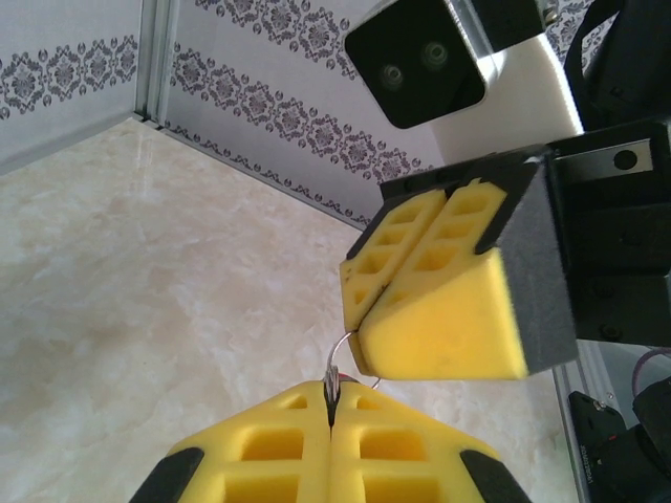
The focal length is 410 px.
Prompt: distance from camera to pixel x=160, y=181? (in cm)
Response: 54.5 cm.

Prompt: distance from camera to pixel x=133, y=199? (in cm)
Response: 50.2 cm.

Prompt: distance from camera to pixel x=513, y=27? (in cm)
Response: 12.5 cm.

Prompt: distance from camera to pixel x=532, y=244? (in cm)
Response: 10.8 cm.

Prompt: distance from camera to pixel x=668, y=393? (in cm)
Response: 37.9 cm.

Prompt: distance from camera to pixel x=121, y=297? (in cm)
Response: 39.6 cm.

Prompt: Camera distance of pixel x=468, y=346? (in cm)
Response: 10.0 cm.

Prompt: how far is it pixel x=468, y=346 to pixel x=160, y=181
(in cm)
Response: 52.7 cm.

